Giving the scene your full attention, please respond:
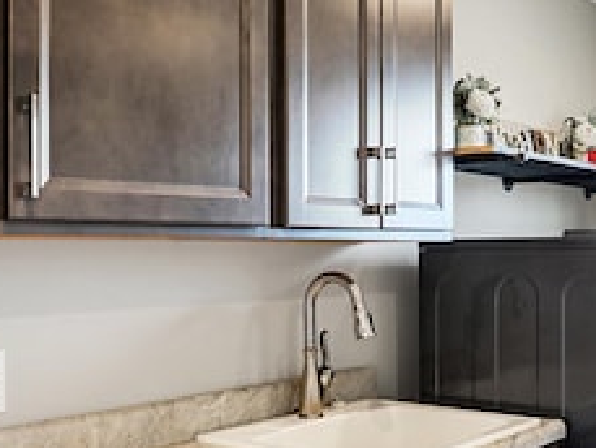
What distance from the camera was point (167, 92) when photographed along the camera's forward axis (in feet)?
5.48

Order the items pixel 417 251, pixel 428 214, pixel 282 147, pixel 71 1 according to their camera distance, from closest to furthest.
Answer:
pixel 71 1, pixel 282 147, pixel 428 214, pixel 417 251

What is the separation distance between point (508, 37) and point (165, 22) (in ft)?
6.43

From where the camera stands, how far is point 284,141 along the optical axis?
6.15ft

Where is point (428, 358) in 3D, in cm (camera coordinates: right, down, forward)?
(39, 40, 255)

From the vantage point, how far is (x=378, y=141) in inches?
83.6

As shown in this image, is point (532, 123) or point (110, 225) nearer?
point (110, 225)

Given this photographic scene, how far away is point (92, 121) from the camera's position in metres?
1.55

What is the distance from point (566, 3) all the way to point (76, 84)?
2700 mm

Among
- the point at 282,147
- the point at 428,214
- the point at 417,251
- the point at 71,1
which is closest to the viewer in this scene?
the point at 71,1

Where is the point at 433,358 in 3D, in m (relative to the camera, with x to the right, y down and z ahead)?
(0.40, 0.39, 2.54)

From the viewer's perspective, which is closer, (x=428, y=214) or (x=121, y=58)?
(x=121, y=58)

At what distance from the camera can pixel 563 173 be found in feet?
10.4

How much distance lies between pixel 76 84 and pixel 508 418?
1.38m

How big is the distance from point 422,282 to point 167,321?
833 millimetres

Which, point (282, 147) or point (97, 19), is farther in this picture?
point (282, 147)

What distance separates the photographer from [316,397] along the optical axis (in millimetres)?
2289

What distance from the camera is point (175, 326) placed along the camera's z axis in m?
2.13

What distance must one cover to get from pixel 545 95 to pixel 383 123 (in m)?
1.60

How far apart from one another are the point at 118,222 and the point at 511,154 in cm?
140

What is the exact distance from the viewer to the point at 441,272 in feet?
8.36

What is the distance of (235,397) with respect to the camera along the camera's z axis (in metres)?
2.20

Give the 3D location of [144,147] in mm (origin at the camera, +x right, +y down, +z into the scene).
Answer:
(-261, -130, 1624)
